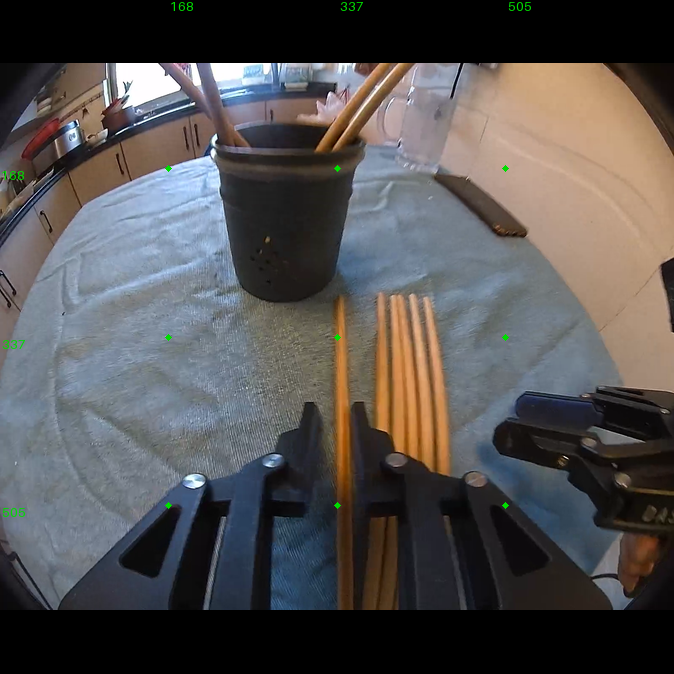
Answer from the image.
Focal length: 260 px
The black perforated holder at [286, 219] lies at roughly 11 centimeters from the camera.
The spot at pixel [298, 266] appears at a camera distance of 14 centimeters.
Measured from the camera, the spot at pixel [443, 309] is 18 centimeters away.
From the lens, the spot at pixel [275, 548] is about 9 centimeters away.
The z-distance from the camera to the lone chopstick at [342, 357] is 15 centimeters.
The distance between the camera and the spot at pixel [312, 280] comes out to 16 centimeters.
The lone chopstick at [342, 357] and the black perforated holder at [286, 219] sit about 8 centimeters from each other.
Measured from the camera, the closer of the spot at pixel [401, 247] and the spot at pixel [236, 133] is the spot at pixel [236, 133].
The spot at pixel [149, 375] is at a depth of 13 centimeters.
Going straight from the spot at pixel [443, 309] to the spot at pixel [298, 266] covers 11 centimeters.
